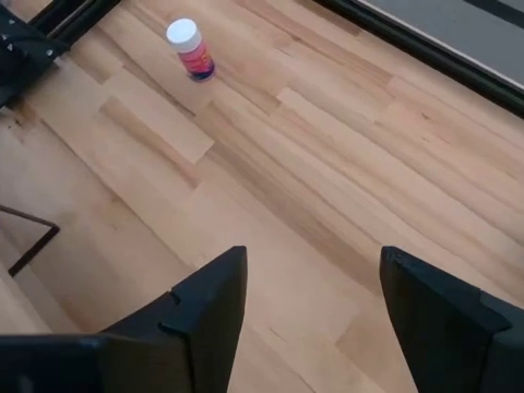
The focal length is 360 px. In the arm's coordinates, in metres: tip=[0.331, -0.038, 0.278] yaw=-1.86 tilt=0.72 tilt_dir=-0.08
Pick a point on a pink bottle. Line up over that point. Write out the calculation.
Pink bottle: pixel (183, 36)
Going straight down, the gripper lands at: (342, 305)
Offset right in the picture ≈ -0.172 m
Offset up in the picture ≈ 0.309 m
Picture right, in the arm's axes = (cos(yaw), sin(yaw)) = (cos(-1.86), sin(-1.86)) = (-0.285, -0.958)
Picture up, in the arm's axes = (-sin(yaw), cos(yaw)) = (0.958, -0.285)
Move = offset right · picture right + offset up · picture up = -0.172 · (-0.285, -0.958) + 0.309 · (0.958, -0.285) = (0.345, 0.077) m
New position = tip + move = (0.331, -0.038) + (0.345, 0.077) = (0.676, 0.039) m
Length of the move = √(0.345² + 0.077²) = 0.353 m
Already lined up (within 0.02 m)? 0.353 ≥ 0.02, so no
